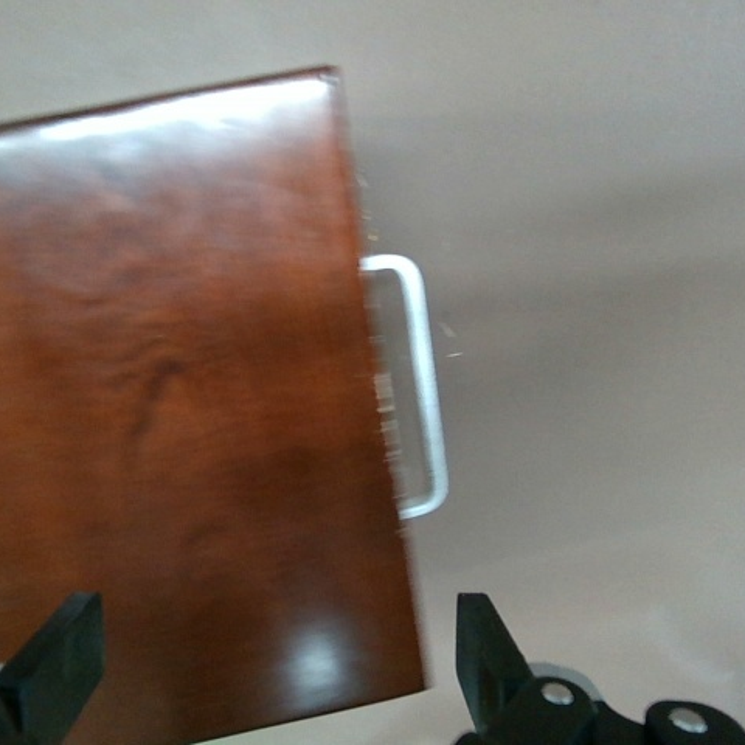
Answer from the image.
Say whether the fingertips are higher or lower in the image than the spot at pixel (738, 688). higher
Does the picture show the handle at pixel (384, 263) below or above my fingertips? above
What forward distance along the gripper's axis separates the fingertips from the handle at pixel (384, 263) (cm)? 33.7
